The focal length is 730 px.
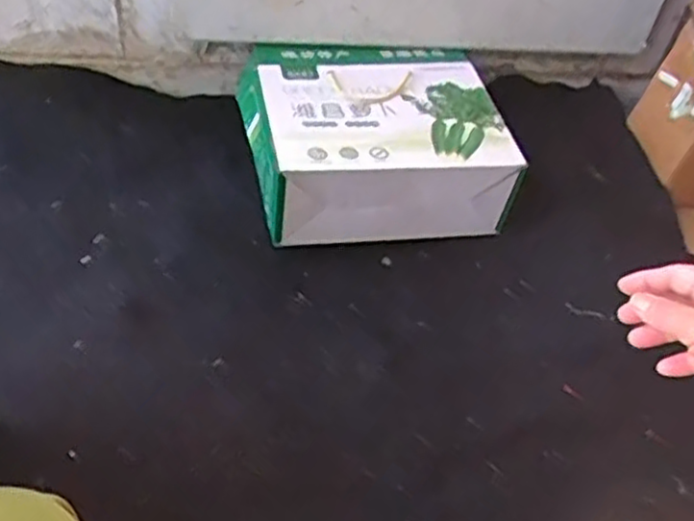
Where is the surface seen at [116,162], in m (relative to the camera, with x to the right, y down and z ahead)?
(-0.391, -0.166, 1.243)

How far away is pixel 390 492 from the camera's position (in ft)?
2.799

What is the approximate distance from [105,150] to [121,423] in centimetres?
53.9

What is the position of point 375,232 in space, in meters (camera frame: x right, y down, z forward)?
(0.041, -0.041, 1.071)

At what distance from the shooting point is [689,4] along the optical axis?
1.067 metres

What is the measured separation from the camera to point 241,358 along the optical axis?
956mm

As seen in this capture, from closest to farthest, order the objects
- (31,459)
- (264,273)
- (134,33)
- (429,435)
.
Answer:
1. (31,459)
2. (429,435)
3. (264,273)
4. (134,33)

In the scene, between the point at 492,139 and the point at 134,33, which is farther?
the point at 134,33

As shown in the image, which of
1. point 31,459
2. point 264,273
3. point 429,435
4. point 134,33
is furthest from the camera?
point 134,33

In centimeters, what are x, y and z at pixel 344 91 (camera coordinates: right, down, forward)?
(-0.4, -25.8, 111.8)

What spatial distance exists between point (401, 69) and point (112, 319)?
0.590 m

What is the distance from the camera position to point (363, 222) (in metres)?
1.057

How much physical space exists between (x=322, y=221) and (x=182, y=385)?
0.298 metres

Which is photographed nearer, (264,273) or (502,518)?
(502,518)

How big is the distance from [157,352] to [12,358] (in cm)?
17.6

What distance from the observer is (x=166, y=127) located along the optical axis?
128.6 centimetres

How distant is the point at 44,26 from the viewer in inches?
46.07

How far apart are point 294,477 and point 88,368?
0.976 feet

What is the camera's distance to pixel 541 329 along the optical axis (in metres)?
1.021

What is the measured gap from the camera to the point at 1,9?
1.139 meters

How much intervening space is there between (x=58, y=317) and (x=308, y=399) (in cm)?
34.9

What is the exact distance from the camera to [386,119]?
1.086 meters

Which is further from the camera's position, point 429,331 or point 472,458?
point 429,331
